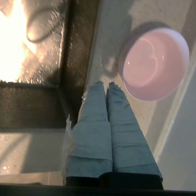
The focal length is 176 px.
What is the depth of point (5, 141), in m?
0.322
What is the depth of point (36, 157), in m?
0.348
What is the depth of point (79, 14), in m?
0.361
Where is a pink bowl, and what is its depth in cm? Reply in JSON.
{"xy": [153, 63], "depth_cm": 33.0}
